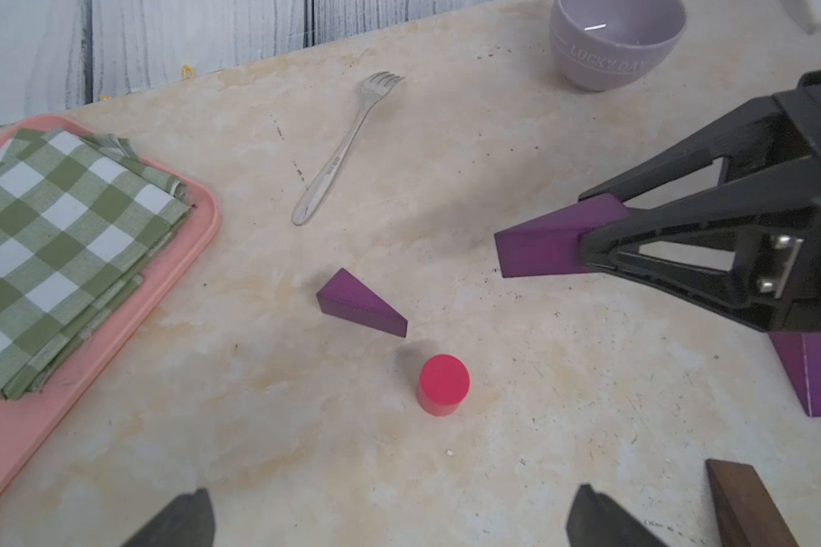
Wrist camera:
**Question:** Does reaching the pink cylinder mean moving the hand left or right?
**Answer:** Right

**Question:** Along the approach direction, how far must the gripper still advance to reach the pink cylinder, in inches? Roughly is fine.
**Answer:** 5 inches

